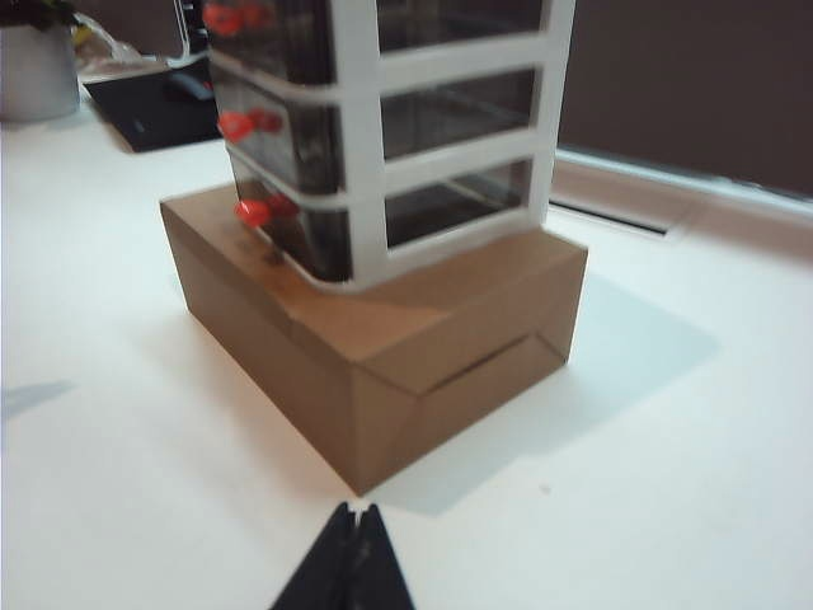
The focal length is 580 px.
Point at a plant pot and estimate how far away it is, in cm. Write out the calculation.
Location: (38, 69)
Edge pixels: (39, 32), (39, 120)
Apparent span = 120 - 32 = 88 px
Real span ~ 12.8 cm
Depth = focal length * real span / apparent span = 580 * 12.8 / 88 = 84.4 cm
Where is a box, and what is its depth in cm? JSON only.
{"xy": [379, 371], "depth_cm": 26.9}
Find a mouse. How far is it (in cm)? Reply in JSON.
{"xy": [182, 85], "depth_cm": 87.8}
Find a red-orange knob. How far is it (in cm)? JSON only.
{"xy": [235, 126], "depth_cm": 29.3}
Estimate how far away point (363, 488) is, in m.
0.300
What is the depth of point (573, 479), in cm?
31.0
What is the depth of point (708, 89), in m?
0.579
